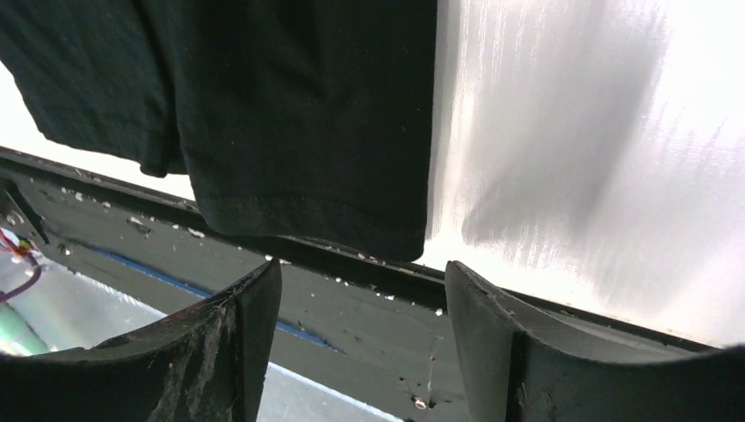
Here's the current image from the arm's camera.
Prompt: Is the black t-shirt at x=262, y=96 leftwards compared to the claw? (yes/no)
Response: yes

Prompt: Camera distance of the black t-shirt at x=262, y=96? Answer in m. Use a full sentence.
Response: The photo places the black t-shirt at x=262, y=96 at a depth of 0.144 metres.

